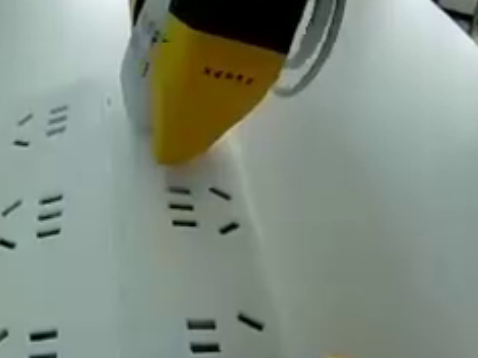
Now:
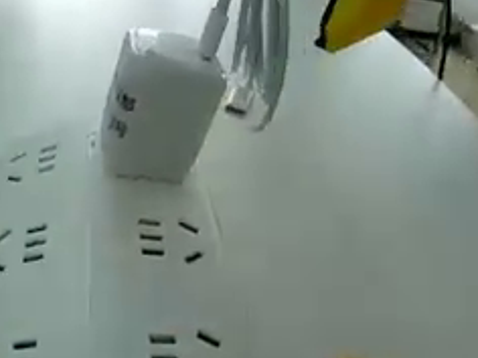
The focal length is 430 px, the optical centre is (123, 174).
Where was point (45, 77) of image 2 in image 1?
[81, 33]
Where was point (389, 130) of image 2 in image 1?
[433, 113]
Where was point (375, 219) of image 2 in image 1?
[416, 206]
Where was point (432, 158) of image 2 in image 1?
[474, 147]
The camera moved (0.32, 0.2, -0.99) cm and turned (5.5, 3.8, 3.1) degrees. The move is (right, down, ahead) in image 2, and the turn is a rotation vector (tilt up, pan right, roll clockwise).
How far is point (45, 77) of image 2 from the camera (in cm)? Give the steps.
In image 1: (81, 33)
Lens distortion: too large to triangulate
Depth by eye ~ 29.4 cm
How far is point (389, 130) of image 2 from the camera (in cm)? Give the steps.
In image 1: (433, 113)
Lens distortion: too large to triangulate
Depth by eye ~ 23.4 cm
